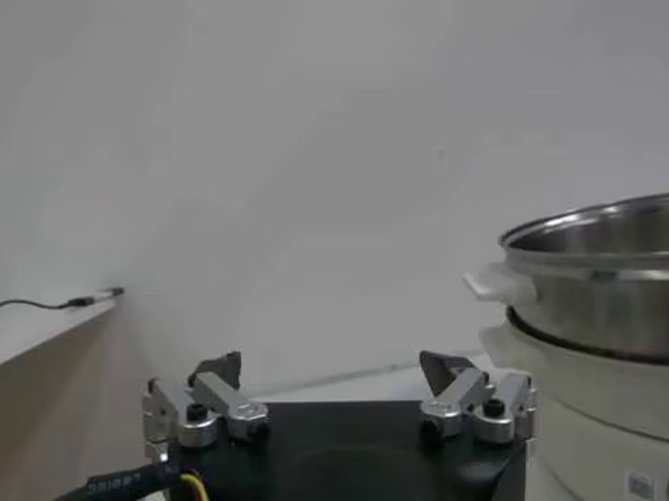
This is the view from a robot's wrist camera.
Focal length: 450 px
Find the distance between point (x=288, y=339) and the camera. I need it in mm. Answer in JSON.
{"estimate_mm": 712}
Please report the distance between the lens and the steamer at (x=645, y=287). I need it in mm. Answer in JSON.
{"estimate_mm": 286}
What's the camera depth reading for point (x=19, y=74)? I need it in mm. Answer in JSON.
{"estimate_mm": 657}
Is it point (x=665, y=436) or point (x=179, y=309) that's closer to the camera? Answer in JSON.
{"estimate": "point (x=665, y=436)"}
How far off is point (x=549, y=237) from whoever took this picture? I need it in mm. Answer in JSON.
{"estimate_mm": 490}
